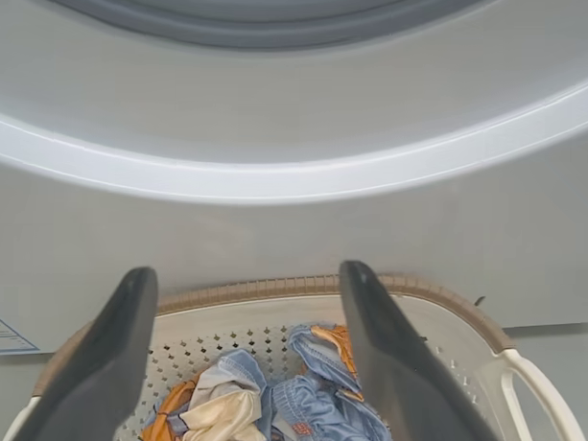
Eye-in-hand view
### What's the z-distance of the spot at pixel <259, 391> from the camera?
Close to 0.331 m.

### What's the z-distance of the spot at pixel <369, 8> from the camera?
Close to 0.187 m.

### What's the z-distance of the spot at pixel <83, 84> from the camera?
Close to 0.200 m.

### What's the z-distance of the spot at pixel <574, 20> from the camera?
Close to 0.199 m.

